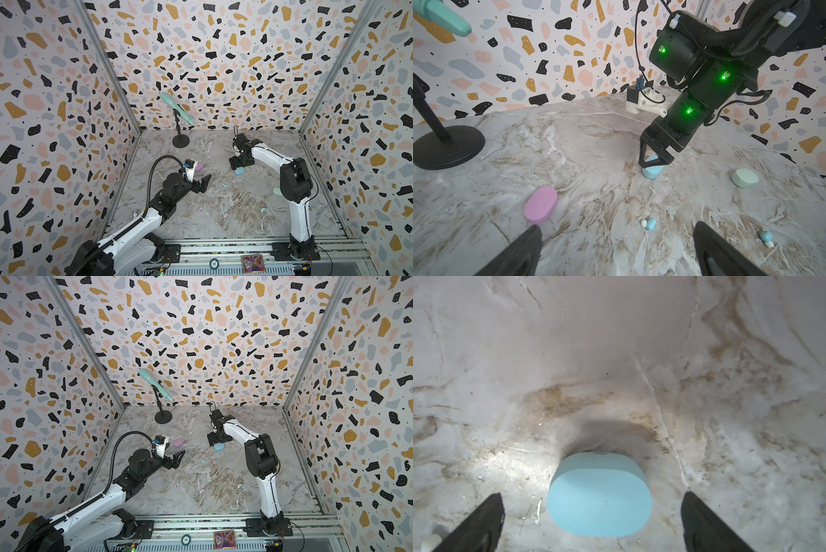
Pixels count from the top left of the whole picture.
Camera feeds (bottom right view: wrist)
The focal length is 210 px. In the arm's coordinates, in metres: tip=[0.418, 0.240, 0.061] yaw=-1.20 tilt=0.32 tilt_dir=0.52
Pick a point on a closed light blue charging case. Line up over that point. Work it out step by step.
Closed light blue charging case: at (598, 496)
Going straight down, the gripper lands at: (595, 481)
Gap right in the picture ≈ 0.002 m
Gap up in the picture ≈ -0.007 m
Picture right, in the arm's axes = (cos(yaw), sin(yaw)) = (cos(-1.20), sin(-1.20)) = (0.362, -0.932)
Picture up, in the arm's axes = (-sin(yaw), cos(yaw)) = (0.932, 0.362)
Move = gap right × picture right + gap up × picture up = 0.002 × (0.362, -0.932) + (-0.007) × (0.932, 0.362) = (-0.006, -0.004) m
New position = tip + move = (0.418, 0.240) + (-0.006, -0.004) = (0.412, 0.236) m
Distance to move = √((-0.006)² + (-0.004)²) = 0.007 m
Lined up already (within 0.02 m)? 0.007 < 0.02, so yes
